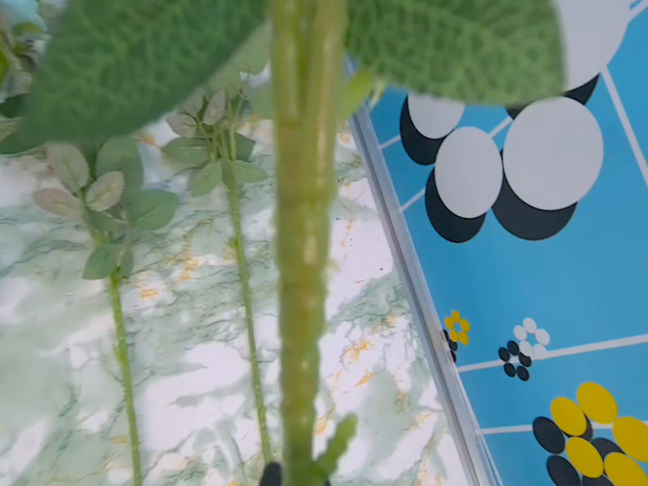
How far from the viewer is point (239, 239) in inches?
14.00

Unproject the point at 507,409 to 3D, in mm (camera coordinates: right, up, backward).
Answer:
(168, -144, -416)

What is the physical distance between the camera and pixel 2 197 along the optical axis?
0.290 meters

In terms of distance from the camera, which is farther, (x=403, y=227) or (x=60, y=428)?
(x=403, y=227)

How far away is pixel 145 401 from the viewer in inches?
11.42

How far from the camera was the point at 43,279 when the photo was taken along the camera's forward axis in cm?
28.5

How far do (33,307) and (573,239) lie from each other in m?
0.399

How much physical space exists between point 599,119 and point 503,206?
97 millimetres

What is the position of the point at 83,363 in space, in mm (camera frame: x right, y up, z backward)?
(-168, -79, -280)

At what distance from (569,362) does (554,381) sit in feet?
0.073

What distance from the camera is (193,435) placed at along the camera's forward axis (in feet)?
0.976

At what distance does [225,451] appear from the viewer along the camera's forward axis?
30.3 centimetres

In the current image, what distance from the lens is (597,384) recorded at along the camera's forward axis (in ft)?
1.135

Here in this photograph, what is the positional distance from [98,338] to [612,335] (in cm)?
37.1

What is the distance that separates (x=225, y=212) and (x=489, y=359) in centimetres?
28.1

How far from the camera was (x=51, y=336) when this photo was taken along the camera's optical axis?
27.7 cm

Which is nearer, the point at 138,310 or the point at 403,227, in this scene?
the point at 138,310

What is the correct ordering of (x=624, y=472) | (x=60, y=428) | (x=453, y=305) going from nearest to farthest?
(x=60, y=428), (x=624, y=472), (x=453, y=305)

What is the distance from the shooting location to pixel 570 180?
342mm

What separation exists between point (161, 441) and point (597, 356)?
0.325 meters

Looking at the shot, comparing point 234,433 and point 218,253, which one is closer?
point 234,433

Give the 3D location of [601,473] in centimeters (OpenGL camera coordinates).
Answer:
(21.0, -16.6, -35.2)

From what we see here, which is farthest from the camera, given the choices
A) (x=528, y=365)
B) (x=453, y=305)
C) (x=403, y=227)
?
(x=403, y=227)
